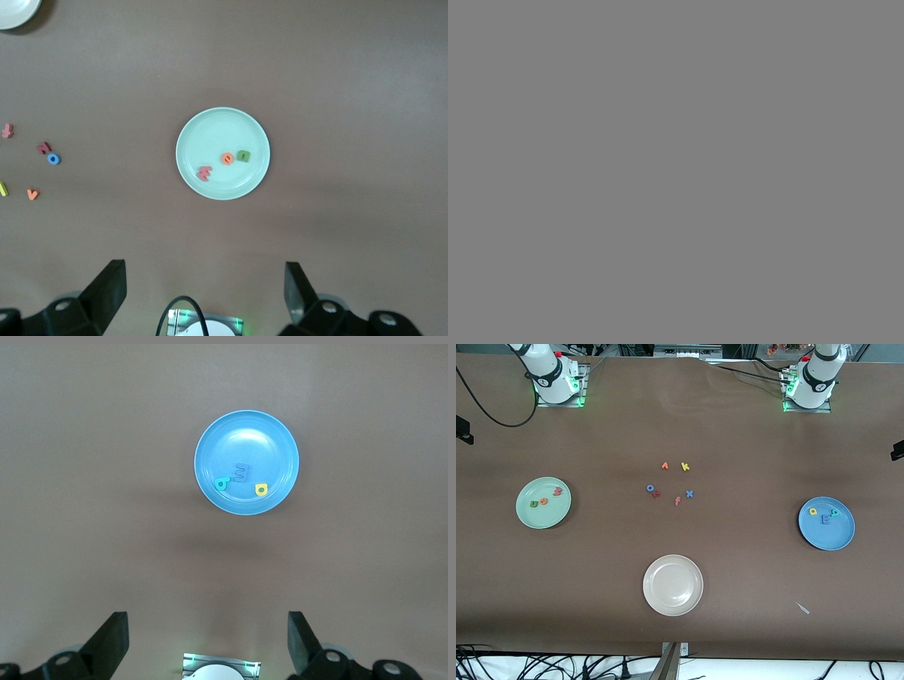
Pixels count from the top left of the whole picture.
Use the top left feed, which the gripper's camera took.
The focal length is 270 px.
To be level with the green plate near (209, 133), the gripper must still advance 0.429 meters.
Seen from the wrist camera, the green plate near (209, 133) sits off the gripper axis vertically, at 0.087 meters up.
